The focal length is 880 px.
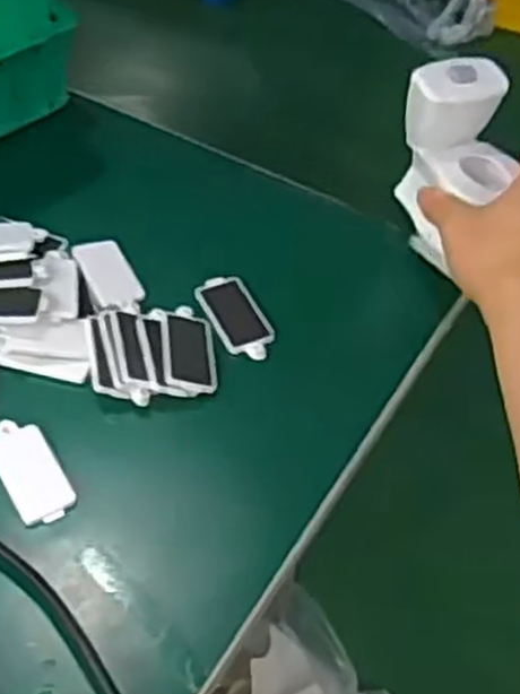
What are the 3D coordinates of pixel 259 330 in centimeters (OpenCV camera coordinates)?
(-0.1, -1.1, 58.1)

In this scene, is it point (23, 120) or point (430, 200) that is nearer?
point (430, 200)

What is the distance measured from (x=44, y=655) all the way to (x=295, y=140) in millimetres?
1988

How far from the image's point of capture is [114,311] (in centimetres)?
57.2

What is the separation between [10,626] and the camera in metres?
0.446

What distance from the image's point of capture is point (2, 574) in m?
0.465

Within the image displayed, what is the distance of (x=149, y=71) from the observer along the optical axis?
2.400 m

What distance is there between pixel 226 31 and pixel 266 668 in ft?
5.889

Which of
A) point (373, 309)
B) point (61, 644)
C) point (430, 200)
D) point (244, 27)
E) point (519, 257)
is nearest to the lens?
point (61, 644)

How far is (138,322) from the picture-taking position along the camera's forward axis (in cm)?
56.5

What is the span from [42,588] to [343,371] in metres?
0.328

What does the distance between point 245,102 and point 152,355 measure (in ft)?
6.130

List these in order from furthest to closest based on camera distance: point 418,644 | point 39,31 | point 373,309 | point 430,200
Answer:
point 418,644 > point 373,309 > point 39,31 > point 430,200

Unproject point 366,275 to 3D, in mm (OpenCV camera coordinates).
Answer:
(85, -57, 709)

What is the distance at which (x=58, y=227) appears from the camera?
661mm

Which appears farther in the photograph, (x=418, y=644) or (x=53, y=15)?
(x=418, y=644)

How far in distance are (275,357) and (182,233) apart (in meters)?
0.123

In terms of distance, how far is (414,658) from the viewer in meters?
1.133

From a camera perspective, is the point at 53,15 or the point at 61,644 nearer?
the point at 61,644

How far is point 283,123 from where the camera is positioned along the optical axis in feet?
7.505

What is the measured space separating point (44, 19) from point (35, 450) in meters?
0.328

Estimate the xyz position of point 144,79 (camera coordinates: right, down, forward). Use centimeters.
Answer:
(-31.7, -72.8, 241.0)

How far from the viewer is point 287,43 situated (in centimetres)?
222.2
